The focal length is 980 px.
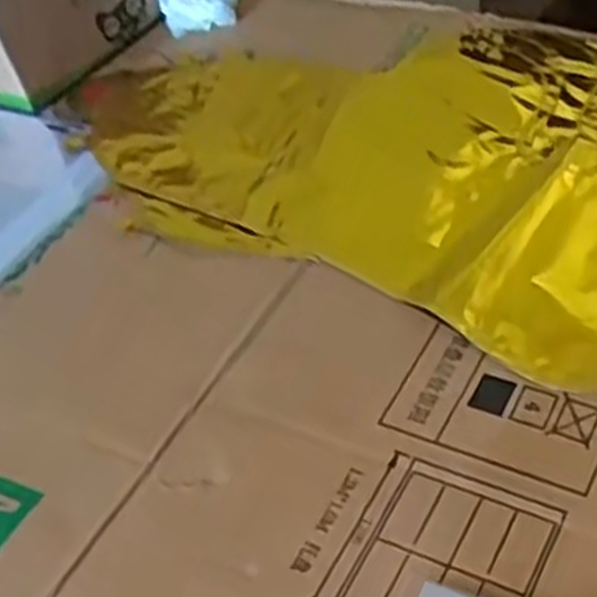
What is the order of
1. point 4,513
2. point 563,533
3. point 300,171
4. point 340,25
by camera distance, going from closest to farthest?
point 563,533 < point 4,513 < point 300,171 < point 340,25

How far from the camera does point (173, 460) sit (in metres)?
0.410

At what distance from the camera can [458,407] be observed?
15.87 inches

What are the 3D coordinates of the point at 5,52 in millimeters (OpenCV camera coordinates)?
(-163, -139, 597)

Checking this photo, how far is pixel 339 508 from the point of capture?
37.9 centimetres

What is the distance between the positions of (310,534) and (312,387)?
72mm

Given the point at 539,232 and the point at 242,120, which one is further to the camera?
the point at 242,120

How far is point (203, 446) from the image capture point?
0.412 m

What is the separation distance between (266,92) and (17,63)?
14.3cm

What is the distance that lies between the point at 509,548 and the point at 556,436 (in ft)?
0.177

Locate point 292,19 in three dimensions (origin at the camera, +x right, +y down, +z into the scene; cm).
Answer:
(-0.2, -18.2, 65.9)

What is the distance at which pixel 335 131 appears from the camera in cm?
54.2

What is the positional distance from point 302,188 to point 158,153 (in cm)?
9.3

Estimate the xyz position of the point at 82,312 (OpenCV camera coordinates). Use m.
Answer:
(-0.101, 0.007, 0.486)

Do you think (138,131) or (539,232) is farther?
(138,131)

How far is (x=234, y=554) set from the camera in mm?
373

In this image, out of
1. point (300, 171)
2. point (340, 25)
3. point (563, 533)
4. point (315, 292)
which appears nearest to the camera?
point (563, 533)

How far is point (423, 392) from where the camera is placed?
410mm

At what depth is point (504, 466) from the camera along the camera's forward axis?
37.7cm

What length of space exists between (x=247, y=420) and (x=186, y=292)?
0.296 feet

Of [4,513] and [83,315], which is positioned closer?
[4,513]

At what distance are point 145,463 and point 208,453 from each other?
25 millimetres

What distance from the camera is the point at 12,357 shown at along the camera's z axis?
18.61 inches
